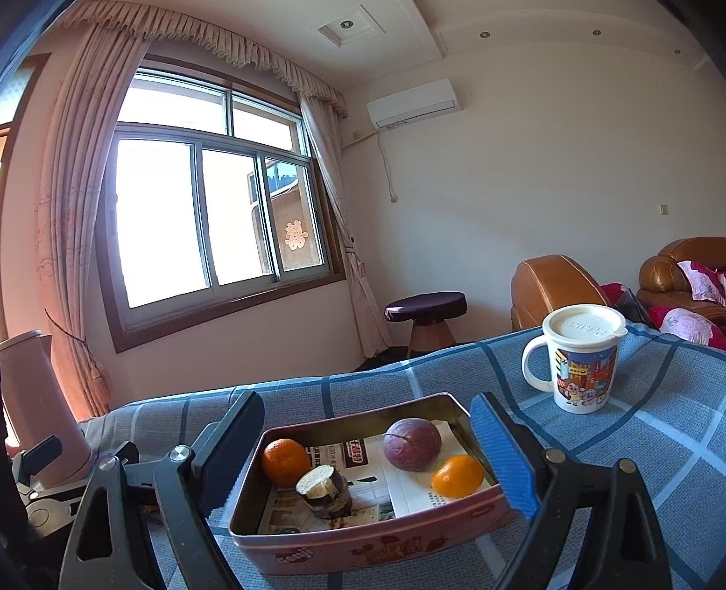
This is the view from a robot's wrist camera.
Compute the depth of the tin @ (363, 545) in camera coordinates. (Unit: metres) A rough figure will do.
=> 0.12 metres
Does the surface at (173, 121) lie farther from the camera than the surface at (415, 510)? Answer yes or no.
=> Yes
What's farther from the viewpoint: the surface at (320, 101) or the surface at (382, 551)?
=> The surface at (320, 101)
